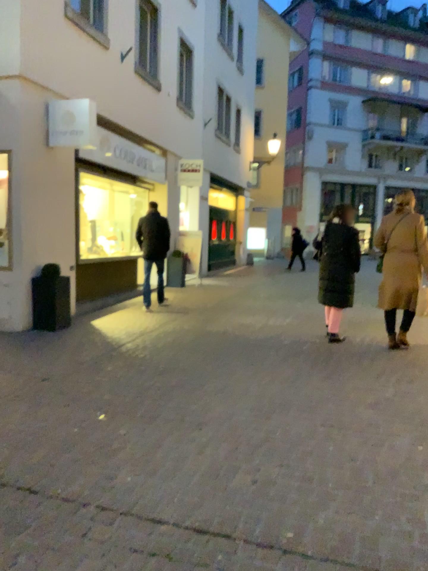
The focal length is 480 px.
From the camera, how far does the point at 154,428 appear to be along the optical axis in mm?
3145

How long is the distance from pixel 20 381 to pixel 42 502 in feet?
7.03

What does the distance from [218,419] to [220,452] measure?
504mm

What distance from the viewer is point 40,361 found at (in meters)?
4.89

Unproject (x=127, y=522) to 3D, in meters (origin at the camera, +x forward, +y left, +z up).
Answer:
(2.13, 0.39, -1.09)

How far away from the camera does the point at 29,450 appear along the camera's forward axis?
114 inches

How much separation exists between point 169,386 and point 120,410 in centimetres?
62

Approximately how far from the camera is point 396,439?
2.85m

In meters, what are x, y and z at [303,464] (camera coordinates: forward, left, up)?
(2.59, -0.49, -1.00)

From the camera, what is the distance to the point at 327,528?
2020mm

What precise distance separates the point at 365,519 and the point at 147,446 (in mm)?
1339

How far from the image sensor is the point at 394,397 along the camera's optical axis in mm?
3576

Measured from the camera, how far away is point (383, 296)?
190 inches

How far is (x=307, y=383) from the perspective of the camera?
3.98m

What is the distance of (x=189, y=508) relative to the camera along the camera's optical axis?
221 cm

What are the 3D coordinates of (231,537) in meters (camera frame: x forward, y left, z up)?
(1.99, -0.08, -1.08)
